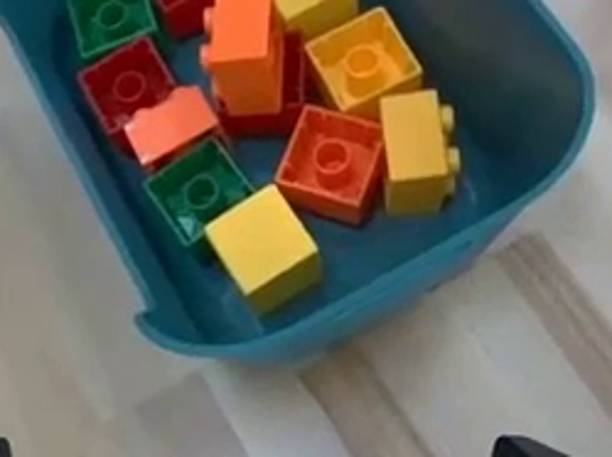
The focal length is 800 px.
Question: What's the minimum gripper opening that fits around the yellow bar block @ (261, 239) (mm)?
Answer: Roughly 30 mm.

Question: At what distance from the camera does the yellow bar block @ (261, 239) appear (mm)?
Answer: Close to 276 mm.

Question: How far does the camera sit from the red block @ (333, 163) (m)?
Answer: 0.296 m.

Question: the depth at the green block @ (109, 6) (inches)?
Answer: 12.5 in from the camera.

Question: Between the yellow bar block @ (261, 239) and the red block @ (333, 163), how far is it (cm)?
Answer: Roughly 4.6 cm.

